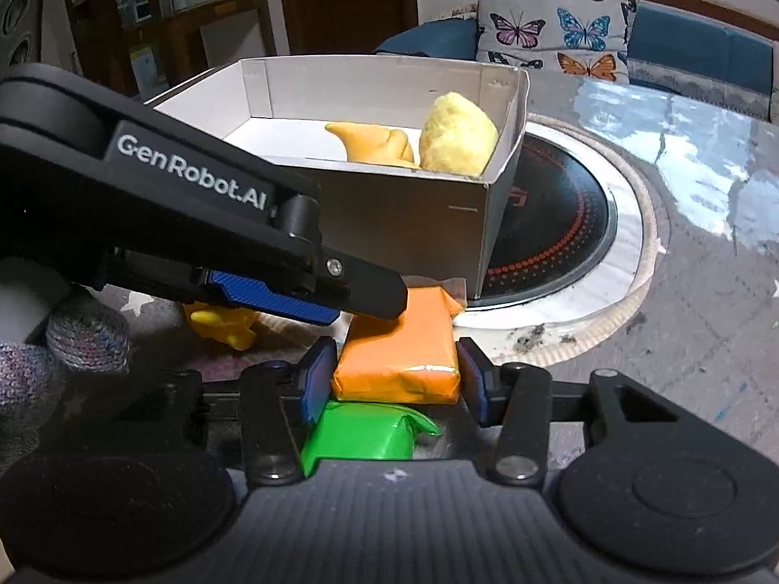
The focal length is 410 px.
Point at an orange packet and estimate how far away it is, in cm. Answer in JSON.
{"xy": [405, 359], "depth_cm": 12.6}
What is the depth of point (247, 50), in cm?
242.4
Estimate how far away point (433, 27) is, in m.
1.388
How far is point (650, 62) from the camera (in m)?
1.387
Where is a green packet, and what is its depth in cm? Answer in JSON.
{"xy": [384, 432], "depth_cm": 11.1}
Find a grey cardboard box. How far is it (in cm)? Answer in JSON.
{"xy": [409, 221], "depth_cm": 18.8}
